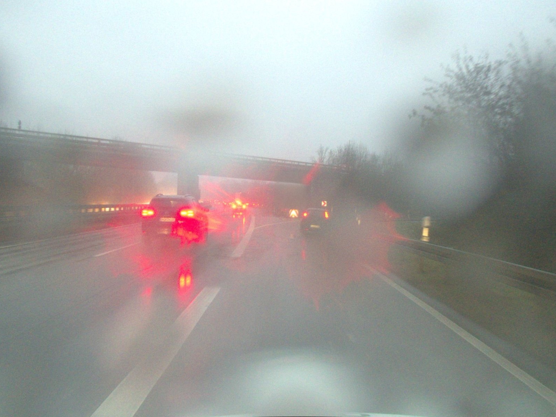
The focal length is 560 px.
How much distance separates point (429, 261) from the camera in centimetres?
1270

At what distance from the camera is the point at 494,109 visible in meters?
27.1

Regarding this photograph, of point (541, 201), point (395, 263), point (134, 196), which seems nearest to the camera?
point (395, 263)

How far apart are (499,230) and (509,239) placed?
2.09 meters

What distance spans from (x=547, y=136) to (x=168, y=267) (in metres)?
21.1

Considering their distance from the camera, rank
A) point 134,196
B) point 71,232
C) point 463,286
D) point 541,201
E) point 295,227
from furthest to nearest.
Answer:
point 295,227 → point 71,232 → point 541,201 → point 134,196 → point 463,286

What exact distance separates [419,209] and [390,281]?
2.07m

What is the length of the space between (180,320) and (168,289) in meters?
10.3

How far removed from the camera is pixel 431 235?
12656 millimetres

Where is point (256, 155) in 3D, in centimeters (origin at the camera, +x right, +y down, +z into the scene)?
(-286, -676, 7499)

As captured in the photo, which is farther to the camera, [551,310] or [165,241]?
[165,241]

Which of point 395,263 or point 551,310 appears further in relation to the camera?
point 395,263

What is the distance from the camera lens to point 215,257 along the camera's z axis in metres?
17.6

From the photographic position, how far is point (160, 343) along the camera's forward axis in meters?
6.18

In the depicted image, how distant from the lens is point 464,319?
748cm

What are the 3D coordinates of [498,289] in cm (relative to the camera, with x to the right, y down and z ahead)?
(384, 135, 966)

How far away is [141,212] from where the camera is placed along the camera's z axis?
17346mm

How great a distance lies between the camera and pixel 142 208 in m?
17.2

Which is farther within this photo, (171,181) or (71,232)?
(71,232)

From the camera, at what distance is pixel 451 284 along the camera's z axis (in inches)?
424

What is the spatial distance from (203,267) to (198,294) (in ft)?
26.5

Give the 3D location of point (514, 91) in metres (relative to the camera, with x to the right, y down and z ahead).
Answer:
(10.18, -4.82, 23.86)

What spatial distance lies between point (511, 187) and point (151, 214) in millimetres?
17279
